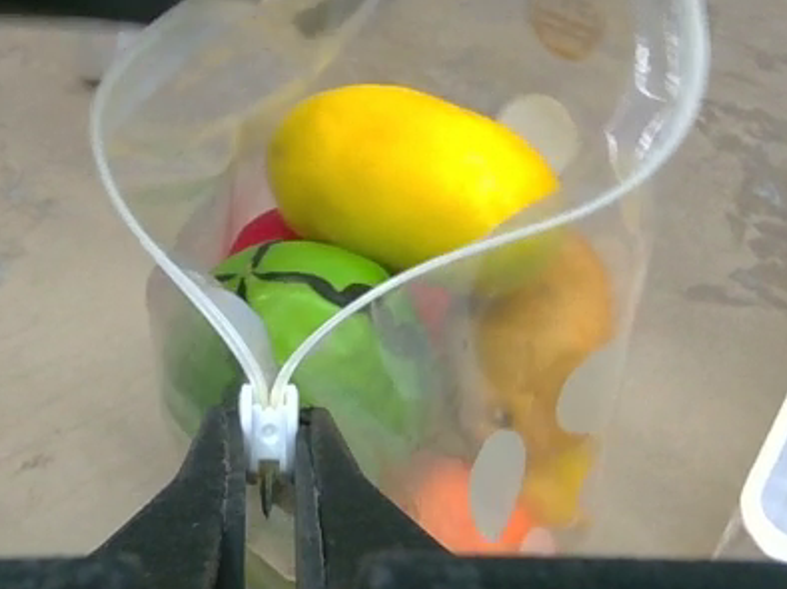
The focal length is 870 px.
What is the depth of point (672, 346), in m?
0.415
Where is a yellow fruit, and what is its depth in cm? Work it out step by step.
Pixel: (400, 172)
Endpoints: (376, 259), (440, 98)
Span in pixels = √((440 − 376)² + (259 − 98)²) = 173 px
True span ≈ 5.1 cm
Distance from the camera = focal length × true span / span in pixels = 870 × 5.1 / 173 = 25.6 cm
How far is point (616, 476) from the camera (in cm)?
37.2
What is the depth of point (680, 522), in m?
0.357
